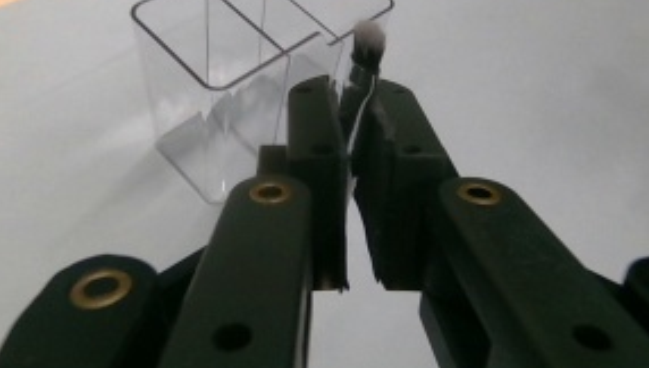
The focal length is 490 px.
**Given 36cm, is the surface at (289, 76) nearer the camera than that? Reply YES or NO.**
YES

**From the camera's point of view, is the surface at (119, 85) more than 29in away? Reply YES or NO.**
NO

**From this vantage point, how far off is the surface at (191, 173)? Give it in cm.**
Maybe 27.6cm.

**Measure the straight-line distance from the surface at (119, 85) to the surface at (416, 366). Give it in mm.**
That's roughly 245mm.

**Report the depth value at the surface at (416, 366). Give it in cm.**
About 25.7cm from the camera.

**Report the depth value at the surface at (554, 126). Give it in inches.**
Maybe 14.3in.

